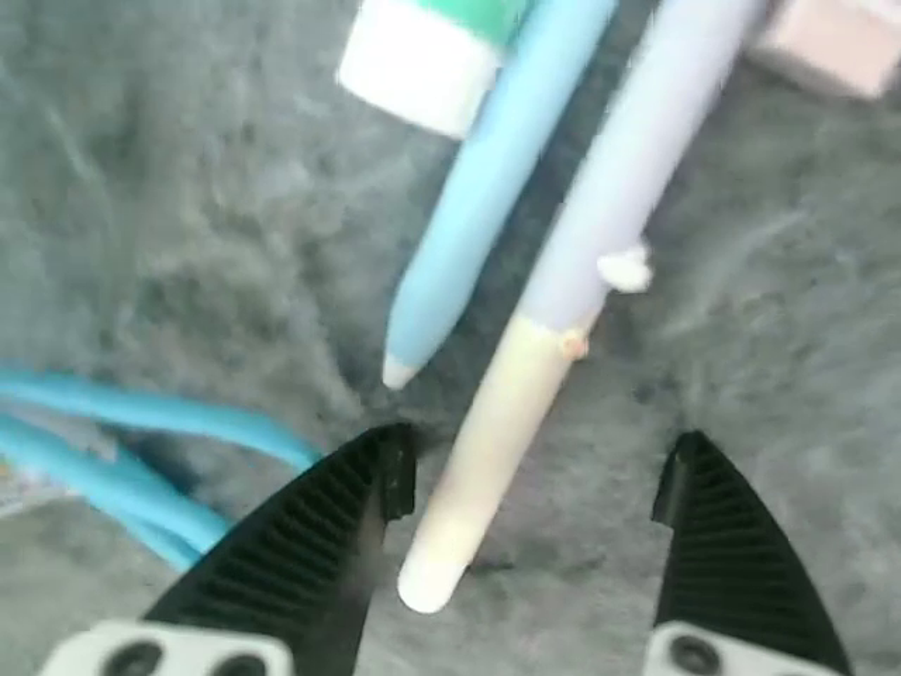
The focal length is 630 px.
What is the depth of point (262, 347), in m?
0.123
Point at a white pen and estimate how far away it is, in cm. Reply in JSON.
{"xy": [693, 41], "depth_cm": 9.1}
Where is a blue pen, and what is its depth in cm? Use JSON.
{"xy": [561, 31], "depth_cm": 9.3}
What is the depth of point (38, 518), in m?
0.140
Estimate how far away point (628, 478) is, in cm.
12.4
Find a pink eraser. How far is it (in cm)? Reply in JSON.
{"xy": [834, 45], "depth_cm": 8.7}
